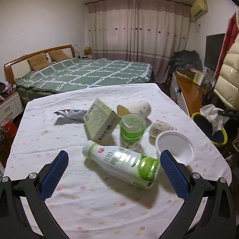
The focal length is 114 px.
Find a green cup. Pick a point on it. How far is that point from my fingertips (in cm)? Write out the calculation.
Where the fingertips would meet: at (112, 150), depth: about 13.1 cm
Green cup: at (132, 130), depth: about 22.5 cm
Ahead = object depth - fingertip depth = 22.5 - 13.1 = 9.4 cm
Right of the fingertips: about 4.0 cm
Down from the fingertips: about -1.6 cm
Total distance = sqrt(ahead^2 + right^2 + down^2) = sqrt(9.4^2 + 4.0^2 + (-1.6)^2) = 10.3 cm
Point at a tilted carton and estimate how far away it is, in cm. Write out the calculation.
Location: (100, 122)
Edges: (89, 135), (109, 107)
Size in the image = sqrt((109 - 89)^2 + (135 - 107)^2) = 34 px
Physical size: about 7.7 cm
Depth = focal length * physical size / size in the image = 114 * 7.7 / 34 = 25.8 cm
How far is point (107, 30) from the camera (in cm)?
243.8
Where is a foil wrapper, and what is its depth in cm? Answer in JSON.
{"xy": [70, 114], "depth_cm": 33.6}
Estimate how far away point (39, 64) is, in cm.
166.1
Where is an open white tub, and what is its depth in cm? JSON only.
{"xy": [175, 147], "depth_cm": 22.8}
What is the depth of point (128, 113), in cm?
29.3
